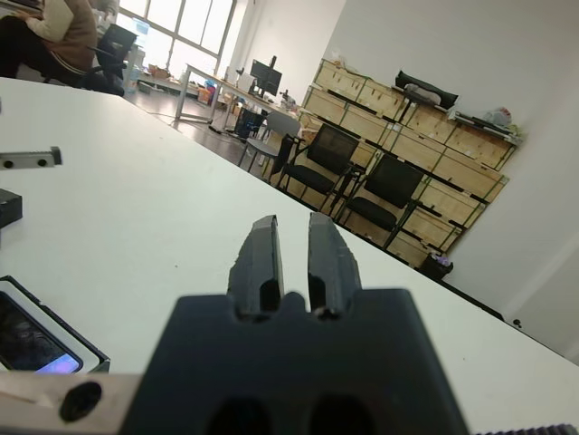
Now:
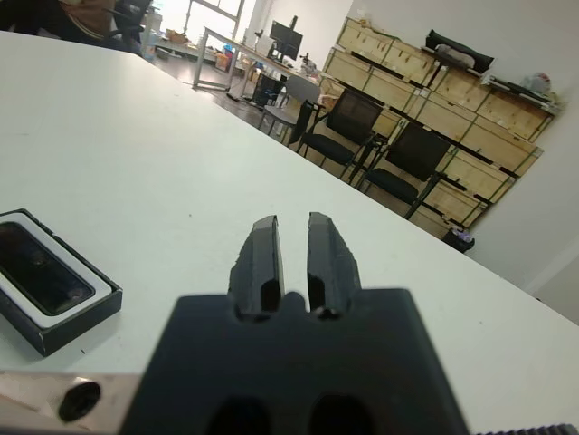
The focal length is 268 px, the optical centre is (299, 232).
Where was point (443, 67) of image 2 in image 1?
[413, 104]
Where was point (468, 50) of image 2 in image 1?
[434, 88]
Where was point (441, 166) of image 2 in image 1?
[417, 194]
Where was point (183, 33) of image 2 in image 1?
[165, 69]
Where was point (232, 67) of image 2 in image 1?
[214, 101]
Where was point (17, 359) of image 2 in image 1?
out of view
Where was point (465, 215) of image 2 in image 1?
[442, 240]
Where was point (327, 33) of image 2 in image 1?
[305, 70]
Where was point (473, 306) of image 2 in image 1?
[456, 342]
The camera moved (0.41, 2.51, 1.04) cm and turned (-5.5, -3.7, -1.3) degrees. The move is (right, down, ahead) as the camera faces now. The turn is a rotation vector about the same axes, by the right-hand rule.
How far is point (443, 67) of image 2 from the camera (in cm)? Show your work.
Match in image 1: (413, 104)
Lens distortion: small
With the camera's turn undone = (413, 104) rotated by (5.5, 3.7, 1.3) degrees = (444, 69)
Parallax in y = 69 - 67 = 2 px, too small to triangulate
Depth by eye: about 262.0 cm
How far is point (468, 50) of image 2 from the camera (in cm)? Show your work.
Match in image 1: (434, 88)
Lens distortion: small
With the camera's turn undone = (434, 88) rotated by (5.5, 3.7, 1.3) degrees = (469, 50)
Parallax in x = 469 - 468 = 1 px, too small to triangulate
Depth by eye: about 246.5 cm
